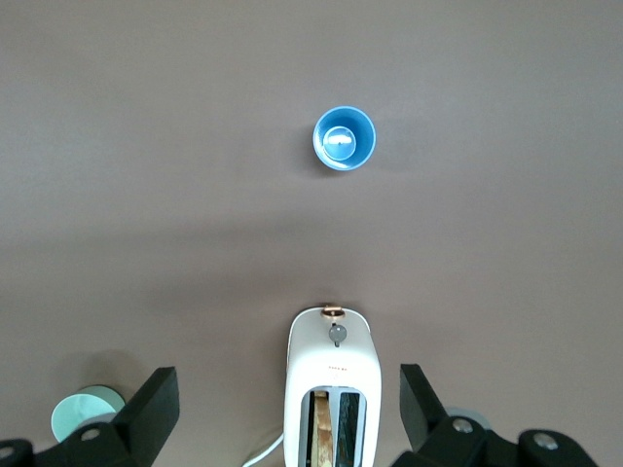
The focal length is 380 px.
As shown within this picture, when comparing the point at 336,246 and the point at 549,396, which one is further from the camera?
the point at 549,396

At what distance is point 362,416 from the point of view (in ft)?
1.703

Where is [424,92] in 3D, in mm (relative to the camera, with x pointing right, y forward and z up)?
(173, 585, 222)

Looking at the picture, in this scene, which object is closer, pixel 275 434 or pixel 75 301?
pixel 75 301

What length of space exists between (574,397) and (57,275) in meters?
0.941

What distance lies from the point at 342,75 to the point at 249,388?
0.559 metres

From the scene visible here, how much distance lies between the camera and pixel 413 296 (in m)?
0.644

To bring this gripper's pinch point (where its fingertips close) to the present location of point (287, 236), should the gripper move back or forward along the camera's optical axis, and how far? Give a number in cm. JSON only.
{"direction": "forward", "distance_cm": 46.4}

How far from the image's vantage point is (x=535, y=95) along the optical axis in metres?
0.582

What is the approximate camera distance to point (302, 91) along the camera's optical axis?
58.7cm

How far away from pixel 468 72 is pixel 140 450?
0.632m

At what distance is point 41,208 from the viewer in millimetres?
624

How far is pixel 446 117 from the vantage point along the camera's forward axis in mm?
591

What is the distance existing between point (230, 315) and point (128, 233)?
0.221 m

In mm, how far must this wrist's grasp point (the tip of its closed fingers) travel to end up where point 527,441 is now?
95

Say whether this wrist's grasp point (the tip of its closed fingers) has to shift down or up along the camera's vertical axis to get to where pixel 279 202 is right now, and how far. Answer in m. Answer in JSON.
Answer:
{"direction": "up", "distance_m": 0.112}

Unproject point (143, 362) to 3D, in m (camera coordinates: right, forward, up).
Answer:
(-0.306, 0.673, -0.229)

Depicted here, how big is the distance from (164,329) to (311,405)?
0.980 ft

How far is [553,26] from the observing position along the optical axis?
56.4cm

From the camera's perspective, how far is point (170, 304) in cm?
65.2

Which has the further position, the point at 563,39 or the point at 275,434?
the point at 275,434

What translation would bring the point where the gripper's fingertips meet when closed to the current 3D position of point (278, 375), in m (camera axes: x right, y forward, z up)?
(-0.052, 0.510, -0.192)

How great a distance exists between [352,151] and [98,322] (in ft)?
1.737

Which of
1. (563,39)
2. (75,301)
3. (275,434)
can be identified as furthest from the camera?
(275,434)

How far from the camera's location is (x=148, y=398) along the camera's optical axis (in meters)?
0.125

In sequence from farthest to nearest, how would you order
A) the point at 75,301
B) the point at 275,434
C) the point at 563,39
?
the point at 275,434, the point at 75,301, the point at 563,39

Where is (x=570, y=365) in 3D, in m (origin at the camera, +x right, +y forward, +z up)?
(0.457, 0.663, -0.232)
